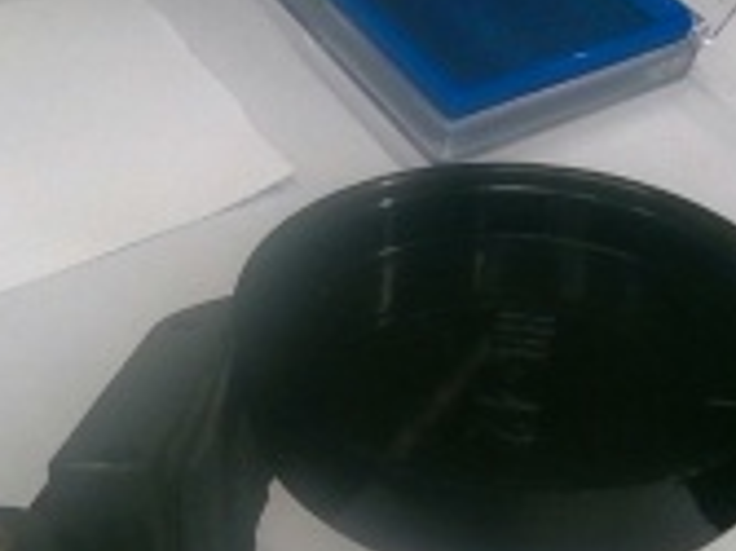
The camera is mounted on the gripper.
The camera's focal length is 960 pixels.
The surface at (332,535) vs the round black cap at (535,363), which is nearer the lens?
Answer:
round black cap at (535,363)
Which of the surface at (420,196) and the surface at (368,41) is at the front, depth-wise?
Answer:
surface at (420,196)
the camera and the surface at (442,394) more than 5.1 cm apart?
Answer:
Yep
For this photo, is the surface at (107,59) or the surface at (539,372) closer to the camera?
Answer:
surface at (539,372)
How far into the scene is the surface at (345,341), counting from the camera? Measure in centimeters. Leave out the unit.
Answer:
9.4
